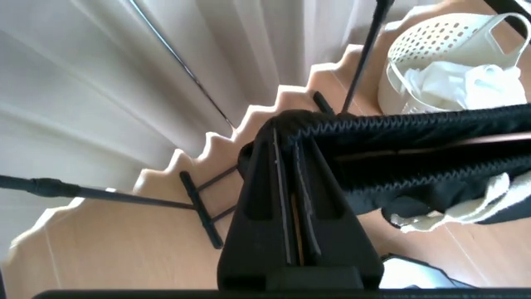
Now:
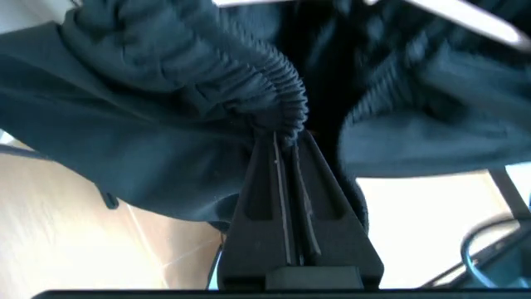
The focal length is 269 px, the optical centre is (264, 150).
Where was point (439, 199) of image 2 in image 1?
out of view
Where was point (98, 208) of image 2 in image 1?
[206, 247]
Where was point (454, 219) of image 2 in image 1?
out of view
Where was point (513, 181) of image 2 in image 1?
out of view
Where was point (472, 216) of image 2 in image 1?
out of view
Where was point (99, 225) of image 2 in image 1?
[206, 260]
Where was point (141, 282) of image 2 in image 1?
out of view
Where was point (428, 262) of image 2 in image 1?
out of view
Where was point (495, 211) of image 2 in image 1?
out of view
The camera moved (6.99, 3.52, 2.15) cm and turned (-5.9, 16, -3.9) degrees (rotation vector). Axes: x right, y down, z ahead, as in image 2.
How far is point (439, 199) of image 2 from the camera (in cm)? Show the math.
In image 1: out of view, so can't triangulate
Depth by eye: about 134.6 cm
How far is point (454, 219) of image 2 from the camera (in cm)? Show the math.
In image 1: out of view, so can't triangulate
Depth by eye: about 133.6 cm
